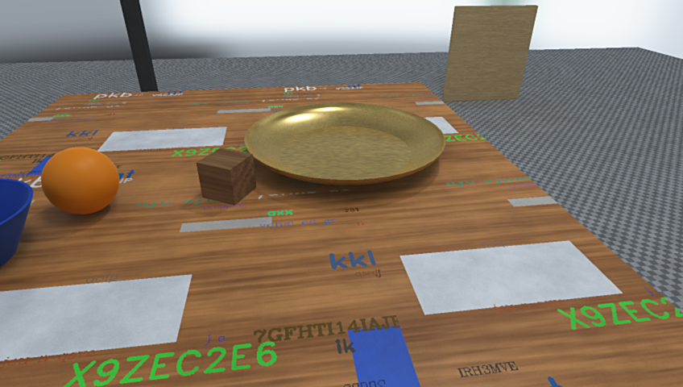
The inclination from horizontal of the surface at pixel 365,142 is 0°.
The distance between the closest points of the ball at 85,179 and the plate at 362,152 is 145mm.
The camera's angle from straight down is 60°.
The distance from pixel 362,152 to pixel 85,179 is 327mm.
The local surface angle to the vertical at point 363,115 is 62°.
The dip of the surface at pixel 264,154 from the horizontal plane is 24°.
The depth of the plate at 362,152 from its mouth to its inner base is 25mm.
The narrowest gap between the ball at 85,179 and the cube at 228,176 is 81mm.
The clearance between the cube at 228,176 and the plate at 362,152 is 11mm.
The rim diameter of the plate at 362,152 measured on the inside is 264mm.
